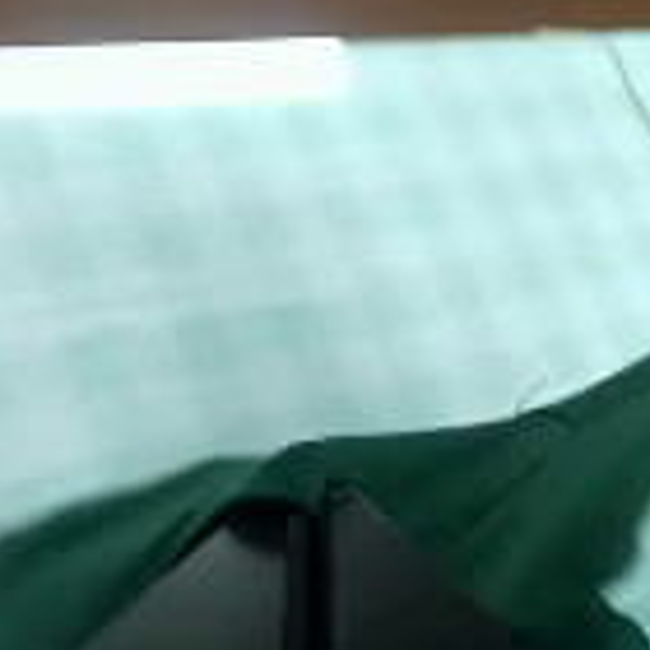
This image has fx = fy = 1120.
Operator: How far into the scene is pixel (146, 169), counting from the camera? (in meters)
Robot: Around 0.795 m
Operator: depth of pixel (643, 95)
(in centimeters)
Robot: Around 112.7 cm
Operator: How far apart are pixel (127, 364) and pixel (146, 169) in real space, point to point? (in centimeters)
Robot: Around 15.8 cm
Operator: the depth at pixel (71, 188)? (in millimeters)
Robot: Around 759 mm
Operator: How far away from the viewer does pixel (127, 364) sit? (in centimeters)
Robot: Around 71.4 cm
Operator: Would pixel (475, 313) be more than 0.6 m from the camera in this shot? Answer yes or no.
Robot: Yes
